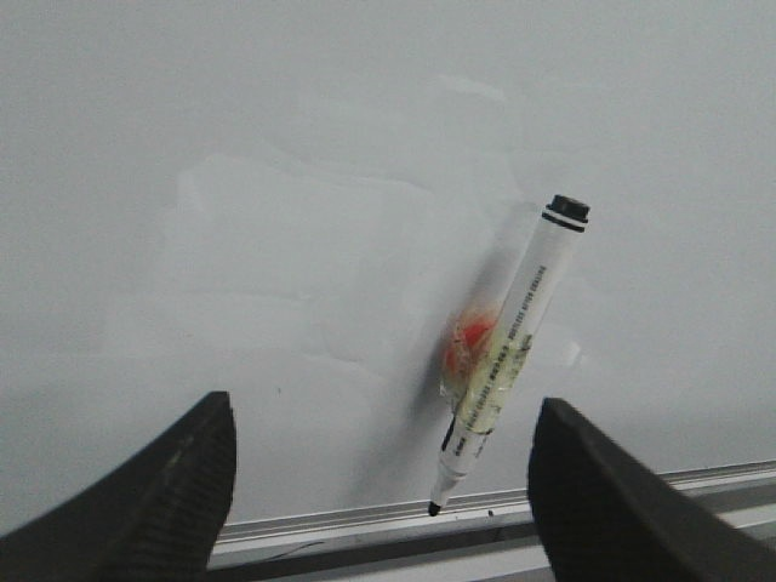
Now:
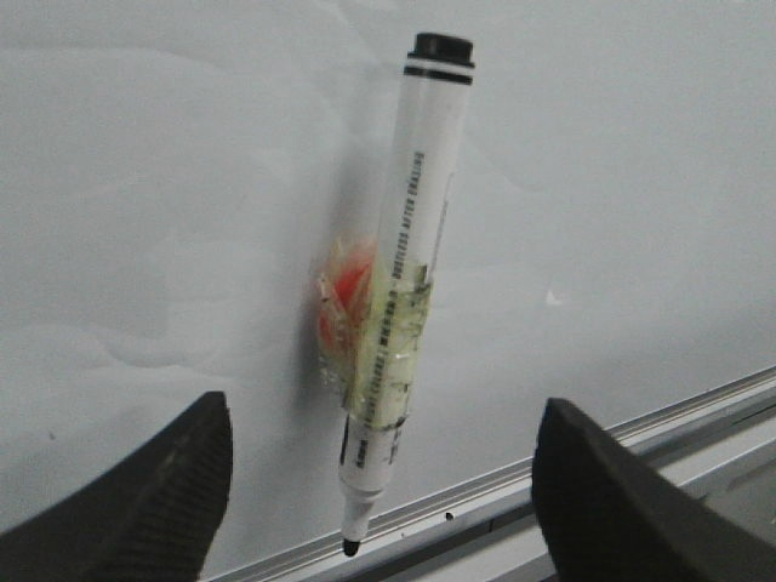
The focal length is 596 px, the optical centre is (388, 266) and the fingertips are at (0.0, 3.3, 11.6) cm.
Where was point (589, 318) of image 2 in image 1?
[623, 388]
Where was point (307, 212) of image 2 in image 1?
[458, 284]
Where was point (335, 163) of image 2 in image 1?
[482, 257]
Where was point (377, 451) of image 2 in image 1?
[471, 447]
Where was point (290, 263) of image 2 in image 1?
[437, 313]
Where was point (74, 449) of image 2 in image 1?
[292, 402]
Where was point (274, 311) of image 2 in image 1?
[419, 340]
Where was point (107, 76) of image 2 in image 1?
[372, 193]
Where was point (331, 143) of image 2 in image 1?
[483, 245]
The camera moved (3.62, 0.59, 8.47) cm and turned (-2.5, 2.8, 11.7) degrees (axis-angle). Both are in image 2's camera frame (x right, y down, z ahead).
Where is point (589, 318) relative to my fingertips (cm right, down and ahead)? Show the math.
Same point in image 1: (623, 388)
Lens distortion: small, but there's too little parallax to triangulate reliably
Depth by eye: about 22.4 cm
Right of the camera = (x - centre x) * depth / focal length = (589 - 388) * 22.4 / 596 = 7.6 cm
Down from the camera = (y - centre y) * depth / focal length = (318 - 266) * 22.4 / 596 = 2.0 cm
From the fingertips = (right, down, depth) - fingertips = (7.6, 2.0, 22.4) - (0.0, 3.3, 11.6) = (7.6, -1.3, 10.8) cm
Between the fingers? no
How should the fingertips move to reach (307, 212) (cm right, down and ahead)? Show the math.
Same point in image 1: (458, 284)
Lens distortion: small
With the camera's turn undone = (458, 284) rotated by (2.5, -2.8, -11.7) degrees = (428, 247)
Disparity in x = 428 - 307 = 121 px
Pixels from centre = 428 - 388 = 40 px
Depth = (focal length * move right - pixels from centre * move ahead) / disparity = (596 * 3.62 - 40 * 8.47) / 121 = (2157.52 - 338.8) / 121 = 1818.72 / 121 = 15.0 cm
Right of the camera = (x - centre x) * depth / focal length = (307 - 388) * 15.0 / 596 = -2.0 cm
Down from the camera = (y - centre y) * depth / focal length = (212 - 266) * 15.0 / 596 = -1.4 cm
From the fingertips = (right, down, depth) - fingertips = (-2.0, -1.4, 15.0) - (0.0, 3.3, 11.6) = (-2.0, -4.7, 3.4) cm
Between the fingers? no
